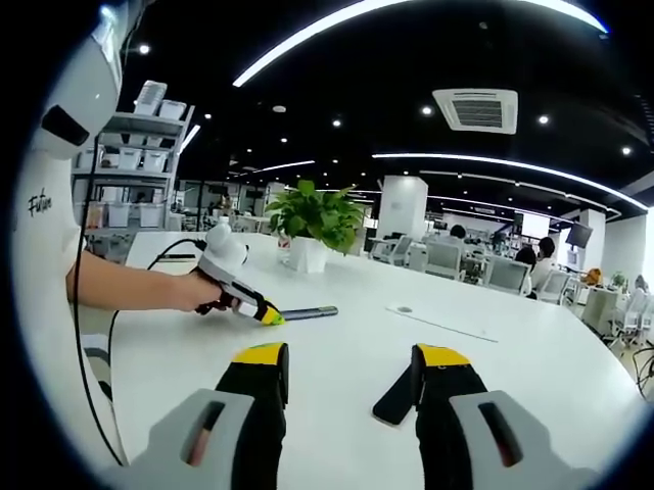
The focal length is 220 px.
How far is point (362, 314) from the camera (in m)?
0.468
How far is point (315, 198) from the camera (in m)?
0.696
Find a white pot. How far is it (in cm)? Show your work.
Pixel: (308, 257)
Edge pixels: (290, 253), (327, 257)
Size in pixels = √((327 − 290)² + (257 − 253)²) = 37 px
True size ≈ 13.5 cm
Distance = focal length × true size ÷ size in pixels = 220 × 13.5 ÷ 37 = 80.3 cm
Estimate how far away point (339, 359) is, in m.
0.289
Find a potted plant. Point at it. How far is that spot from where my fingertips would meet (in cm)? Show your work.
Where the fingertips would meet: at (362, 337), depth ≈ 12.8 cm
Potted plant: at (319, 219), depth ≈ 67.5 cm
Forward = object depth − fingertip depth = 67.5 − 12.8 = 54.7 cm
Right of the fingertips ≈ -9.2 cm
Down from the fingertips ≈ -15.0 cm
Straight-line distance = √(forward² + right² + down²) = √(54.7² + (-9.2)² + (-15.0)²) = 57.5 cm
